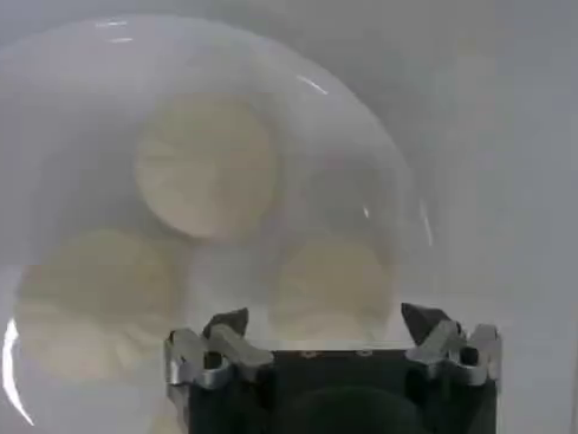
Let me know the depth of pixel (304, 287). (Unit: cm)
24.2 cm.

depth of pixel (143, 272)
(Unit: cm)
22.2 cm.

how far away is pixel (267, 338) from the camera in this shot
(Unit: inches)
9.3 in.

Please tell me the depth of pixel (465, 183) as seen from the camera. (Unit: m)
0.272 m.

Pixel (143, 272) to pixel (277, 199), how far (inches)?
3.4 in.

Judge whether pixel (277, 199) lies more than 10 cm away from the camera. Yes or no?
Yes.

